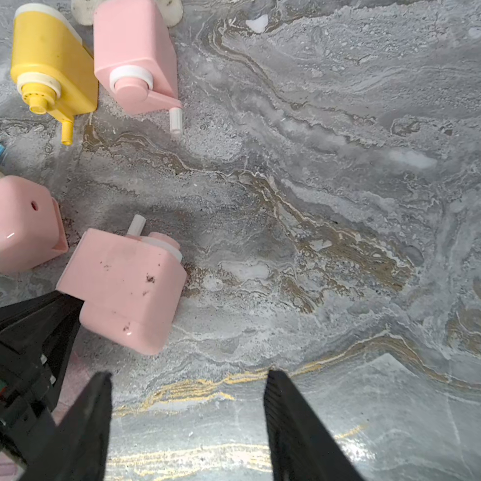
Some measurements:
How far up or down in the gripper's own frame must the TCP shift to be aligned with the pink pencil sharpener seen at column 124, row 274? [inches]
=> 2.6 in down
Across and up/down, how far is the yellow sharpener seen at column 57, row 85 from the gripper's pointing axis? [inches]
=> 4.7 in to the left and 1.6 in up
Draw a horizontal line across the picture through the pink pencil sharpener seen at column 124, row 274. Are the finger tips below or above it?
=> below
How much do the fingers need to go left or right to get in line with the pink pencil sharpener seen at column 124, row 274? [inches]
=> 2.0 in to the left
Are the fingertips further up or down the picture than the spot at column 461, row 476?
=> up
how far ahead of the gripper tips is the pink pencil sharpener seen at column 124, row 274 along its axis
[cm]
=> 13.4 cm
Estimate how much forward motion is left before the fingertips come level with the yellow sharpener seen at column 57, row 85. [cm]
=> 24.3 cm
